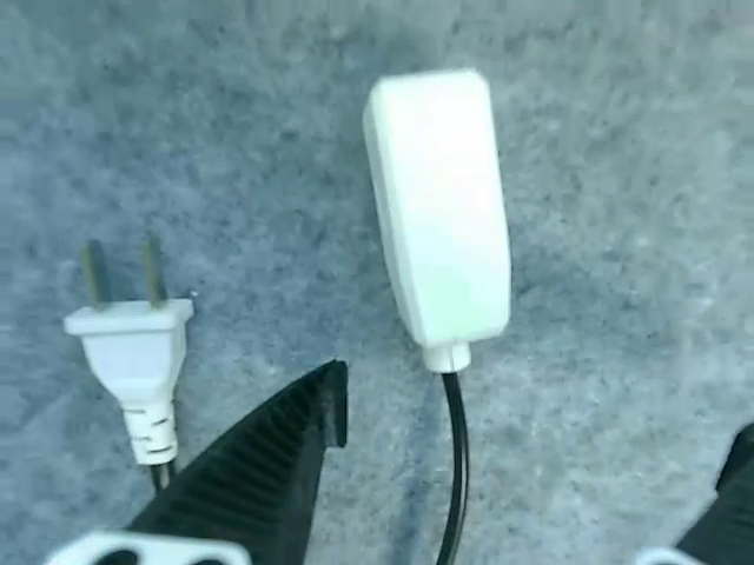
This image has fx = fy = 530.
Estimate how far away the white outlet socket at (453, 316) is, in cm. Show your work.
Actual span ≈ 2.1 cm
Edge pixels: (405, 322), (510, 309)
Apparent span = √((510 − 405)² + (322 − 309)²) = 106 px
Distance = focal length × actual span ÷ apparent span = 530 × 2.1 ÷ 106 = 10.5 cm
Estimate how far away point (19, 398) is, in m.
0.134
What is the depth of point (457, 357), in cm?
11.2
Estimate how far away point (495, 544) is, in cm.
13.7
